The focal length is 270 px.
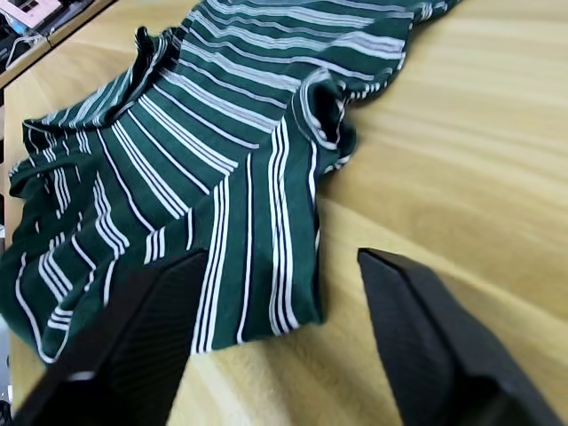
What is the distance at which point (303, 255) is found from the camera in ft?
0.368

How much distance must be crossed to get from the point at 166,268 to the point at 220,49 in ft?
0.864

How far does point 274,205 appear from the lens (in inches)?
5.05

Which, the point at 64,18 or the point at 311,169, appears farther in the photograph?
the point at 64,18

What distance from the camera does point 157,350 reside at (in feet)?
0.218

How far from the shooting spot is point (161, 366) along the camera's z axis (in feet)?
0.225

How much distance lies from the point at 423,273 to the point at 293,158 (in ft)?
0.287

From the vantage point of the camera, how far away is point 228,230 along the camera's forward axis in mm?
133

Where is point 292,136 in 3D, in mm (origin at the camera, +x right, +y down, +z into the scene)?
(5, -49, 143)

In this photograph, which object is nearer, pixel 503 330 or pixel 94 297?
pixel 503 330

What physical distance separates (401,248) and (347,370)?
0.050 m

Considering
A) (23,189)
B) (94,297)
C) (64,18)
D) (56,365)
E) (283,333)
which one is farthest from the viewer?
(64,18)

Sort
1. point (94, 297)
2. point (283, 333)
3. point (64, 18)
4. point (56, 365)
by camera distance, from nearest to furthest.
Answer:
point (56, 365) < point (283, 333) < point (94, 297) < point (64, 18)

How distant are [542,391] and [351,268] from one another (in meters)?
0.064

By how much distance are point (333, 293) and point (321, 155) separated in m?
0.067

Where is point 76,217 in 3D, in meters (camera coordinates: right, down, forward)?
(-0.159, -0.009, 0.207)

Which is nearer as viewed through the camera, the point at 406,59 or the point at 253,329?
the point at 253,329

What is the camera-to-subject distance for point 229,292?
11.6 centimetres

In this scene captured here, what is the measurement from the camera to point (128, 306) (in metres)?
0.062

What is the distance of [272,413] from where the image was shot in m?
0.095

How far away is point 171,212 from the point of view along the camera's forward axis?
0.556ft

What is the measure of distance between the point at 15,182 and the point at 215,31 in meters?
0.253

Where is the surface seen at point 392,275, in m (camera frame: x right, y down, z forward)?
(0.029, 0.012, 0.072)
